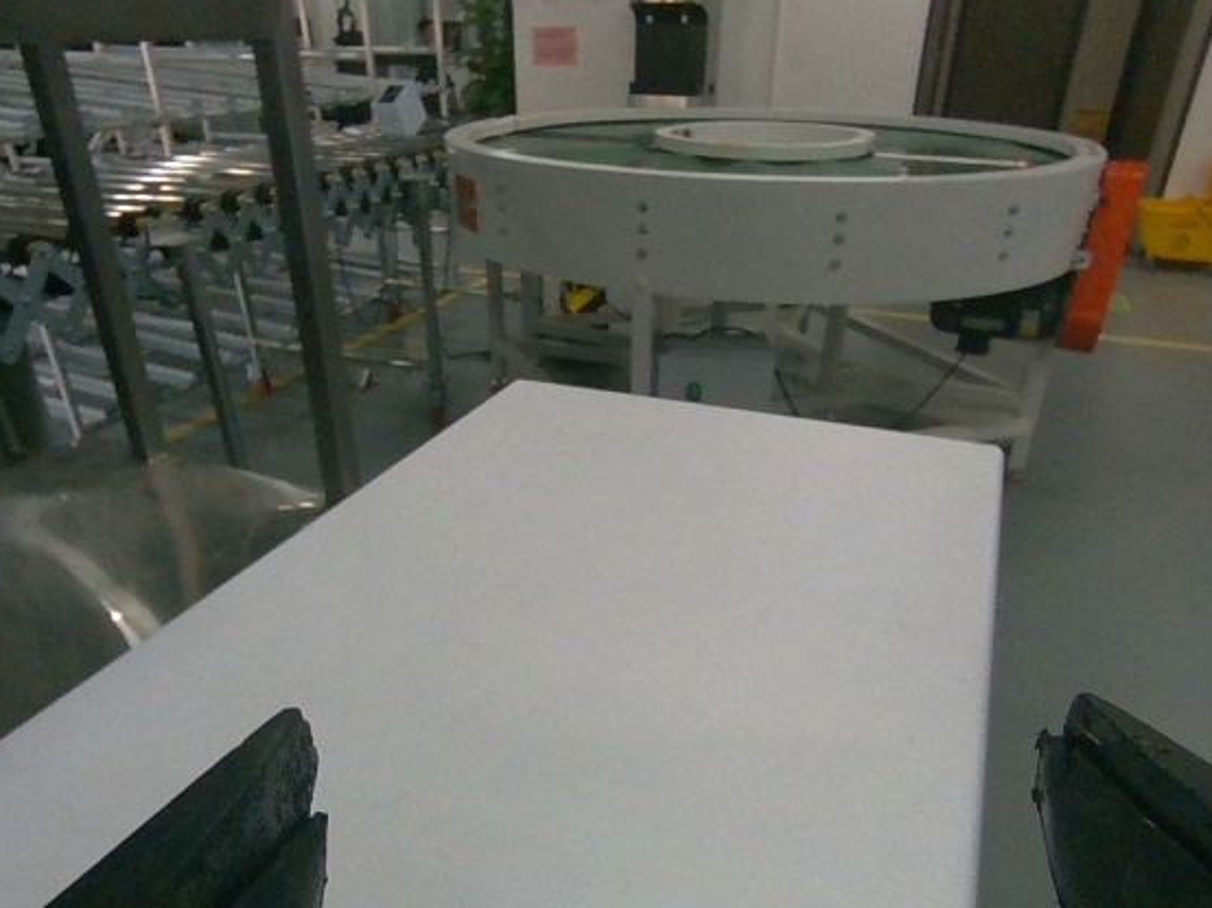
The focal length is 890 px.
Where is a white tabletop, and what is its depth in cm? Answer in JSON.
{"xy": [635, 633], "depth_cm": 56.8}
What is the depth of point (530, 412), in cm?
88.3
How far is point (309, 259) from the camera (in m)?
1.096
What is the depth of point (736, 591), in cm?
61.0
